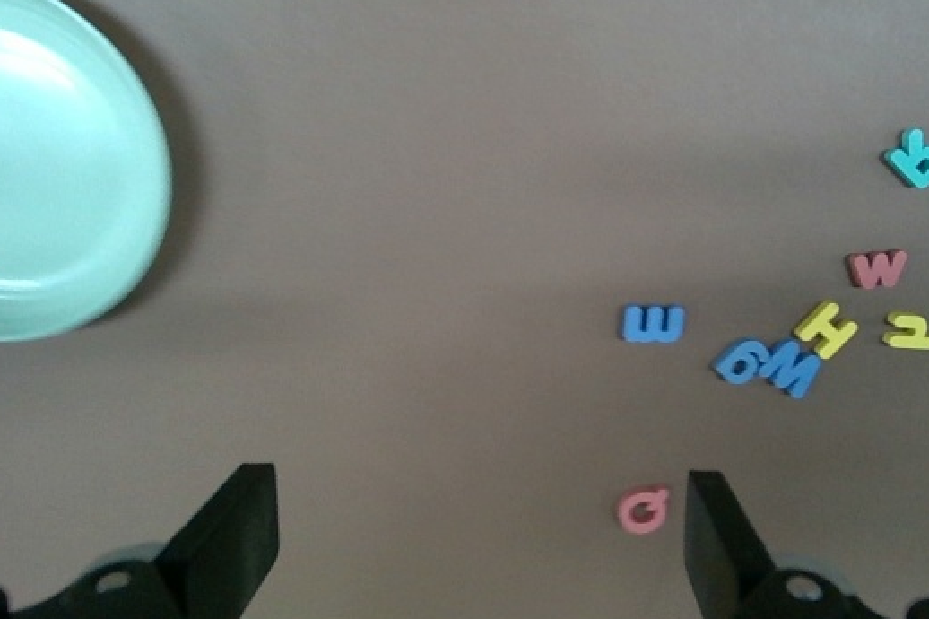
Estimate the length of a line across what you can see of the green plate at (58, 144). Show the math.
Real span ≈ 17.7 cm
Opposite edges: (59, 2), (59, 332)
Span in pixels = 332 - 2 = 330 px
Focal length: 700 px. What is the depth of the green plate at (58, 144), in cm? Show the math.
Depth = focal length * real span / span in pixels = 700 * 17.7 / 330 = 37.5 cm
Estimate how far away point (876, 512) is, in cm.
50.5
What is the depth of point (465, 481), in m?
0.46
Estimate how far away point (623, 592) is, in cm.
49.8
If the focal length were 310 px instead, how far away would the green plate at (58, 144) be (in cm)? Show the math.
Depth = focal length * real span / span in pixels = 310 * 17.7 / 330 = 16.6 cm
